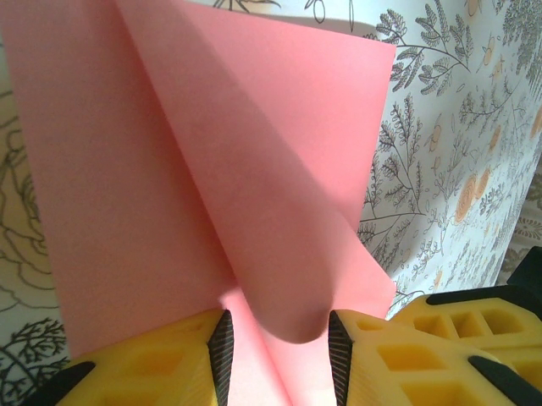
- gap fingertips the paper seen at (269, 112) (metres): 0.06
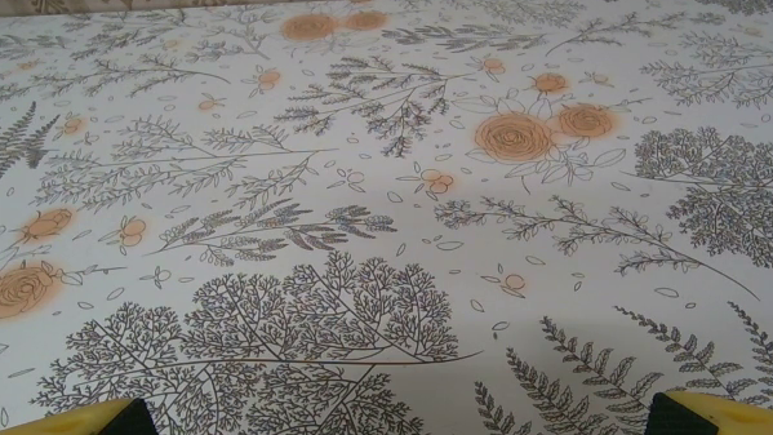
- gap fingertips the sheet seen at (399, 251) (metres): 0.13
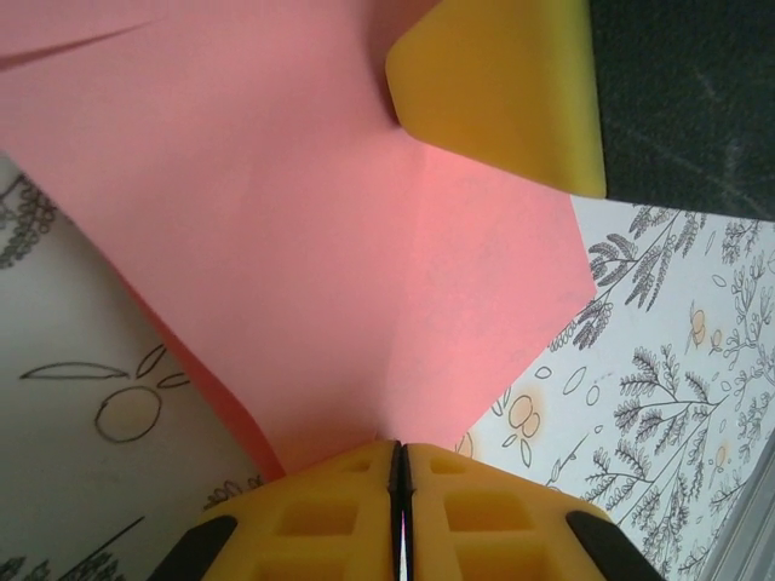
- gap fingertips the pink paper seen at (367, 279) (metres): 0.04
